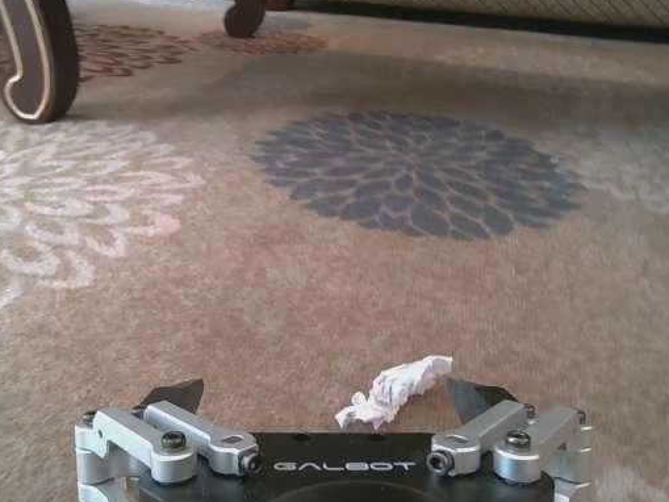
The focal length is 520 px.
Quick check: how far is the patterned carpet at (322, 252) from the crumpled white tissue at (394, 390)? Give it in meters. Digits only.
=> 0.168
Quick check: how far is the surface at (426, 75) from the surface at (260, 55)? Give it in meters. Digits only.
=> 0.336
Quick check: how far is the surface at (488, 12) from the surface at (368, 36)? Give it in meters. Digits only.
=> 0.417
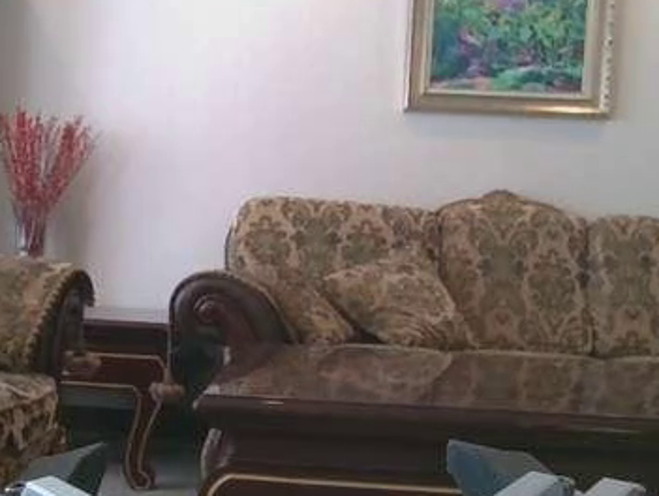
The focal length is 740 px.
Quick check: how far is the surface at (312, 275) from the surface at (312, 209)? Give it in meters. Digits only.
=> 0.250
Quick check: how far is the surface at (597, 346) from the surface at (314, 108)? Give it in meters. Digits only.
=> 1.380
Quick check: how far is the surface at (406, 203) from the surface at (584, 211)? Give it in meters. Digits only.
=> 0.697
